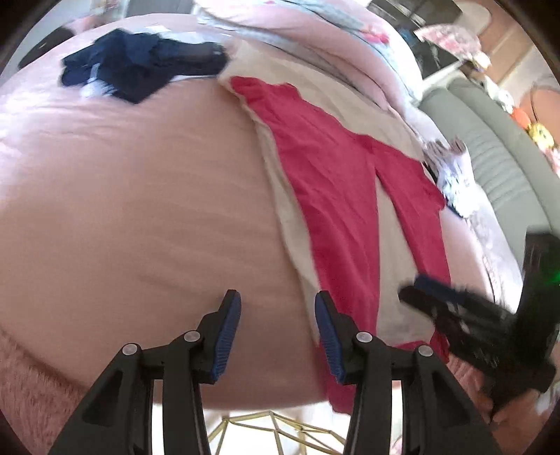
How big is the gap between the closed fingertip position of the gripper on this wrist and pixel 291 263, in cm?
3.6

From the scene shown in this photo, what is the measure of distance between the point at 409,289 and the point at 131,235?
236 mm

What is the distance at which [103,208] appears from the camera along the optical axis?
0.380 feet

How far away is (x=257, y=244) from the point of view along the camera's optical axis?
0.514 ft

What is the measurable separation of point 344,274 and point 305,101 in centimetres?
30.0

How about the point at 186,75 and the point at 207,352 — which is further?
the point at 186,75

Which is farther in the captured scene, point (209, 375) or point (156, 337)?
point (156, 337)

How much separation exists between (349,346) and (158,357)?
0.256ft

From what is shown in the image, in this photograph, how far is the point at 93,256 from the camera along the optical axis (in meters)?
0.10

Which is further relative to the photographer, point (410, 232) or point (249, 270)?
point (410, 232)

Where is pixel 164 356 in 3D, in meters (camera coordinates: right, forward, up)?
(-0.047, 0.070, -0.048)

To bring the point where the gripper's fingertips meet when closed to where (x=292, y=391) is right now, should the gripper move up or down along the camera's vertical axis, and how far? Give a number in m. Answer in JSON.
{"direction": "down", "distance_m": 0.065}

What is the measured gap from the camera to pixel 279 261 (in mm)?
158

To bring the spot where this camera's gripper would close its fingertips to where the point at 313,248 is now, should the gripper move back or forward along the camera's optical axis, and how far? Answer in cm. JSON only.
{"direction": "forward", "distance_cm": 4.0}

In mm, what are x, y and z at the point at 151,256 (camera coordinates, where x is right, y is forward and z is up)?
(-81, 120, -11)

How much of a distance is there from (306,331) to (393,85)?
0.89m

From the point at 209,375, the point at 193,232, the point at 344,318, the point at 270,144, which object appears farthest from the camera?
the point at 270,144

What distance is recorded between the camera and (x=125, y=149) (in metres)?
0.14

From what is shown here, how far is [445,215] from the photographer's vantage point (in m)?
0.40

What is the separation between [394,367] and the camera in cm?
6.4

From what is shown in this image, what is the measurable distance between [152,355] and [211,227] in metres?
0.10

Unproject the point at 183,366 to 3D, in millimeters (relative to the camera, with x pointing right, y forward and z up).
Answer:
(-33, 61, -45)

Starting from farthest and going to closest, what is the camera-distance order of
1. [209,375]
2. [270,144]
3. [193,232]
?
[270,144] > [193,232] > [209,375]

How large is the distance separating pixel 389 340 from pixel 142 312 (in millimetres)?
200

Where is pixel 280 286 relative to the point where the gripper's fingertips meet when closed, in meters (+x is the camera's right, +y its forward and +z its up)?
(0.002, 0.019, 0.002)

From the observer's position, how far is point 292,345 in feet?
0.43

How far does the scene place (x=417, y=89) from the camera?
0.61 meters
